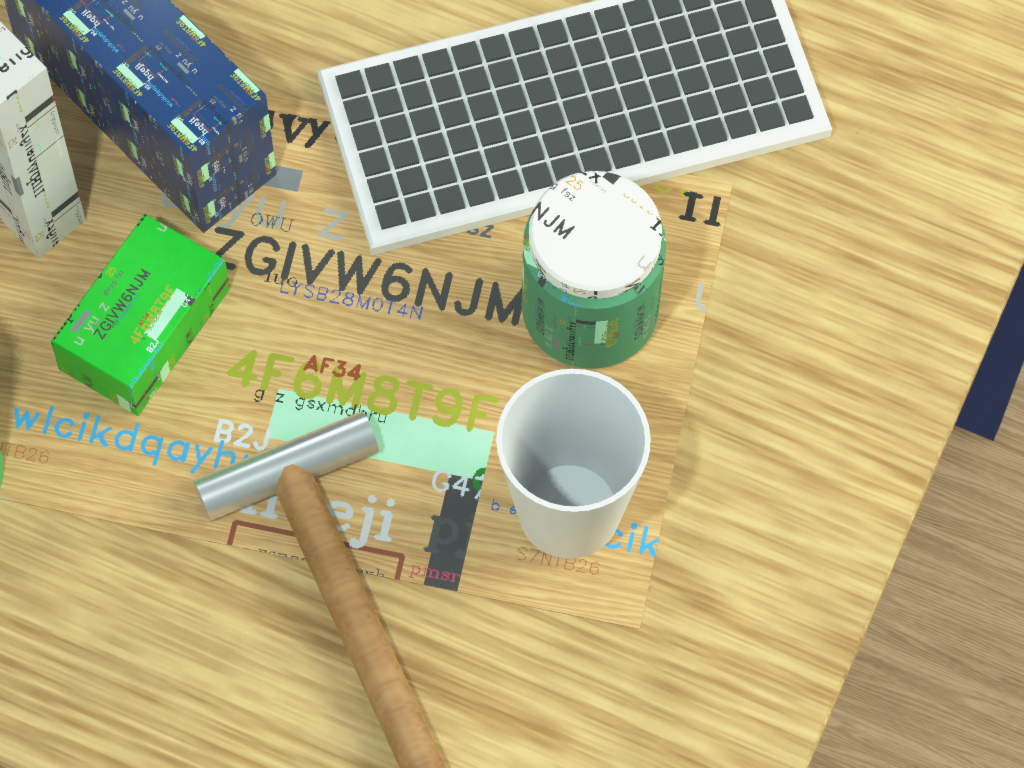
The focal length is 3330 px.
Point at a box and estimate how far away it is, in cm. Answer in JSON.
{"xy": [141, 314], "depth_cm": 201.1}
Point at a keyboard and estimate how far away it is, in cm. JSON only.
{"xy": [564, 108], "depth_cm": 210.0}
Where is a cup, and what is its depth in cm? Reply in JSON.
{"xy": [572, 458], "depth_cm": 201.0}
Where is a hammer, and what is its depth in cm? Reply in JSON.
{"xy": [331, 565], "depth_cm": 196.9}
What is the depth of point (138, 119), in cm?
201.9
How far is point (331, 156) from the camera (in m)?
2.104
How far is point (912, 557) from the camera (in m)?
3.008
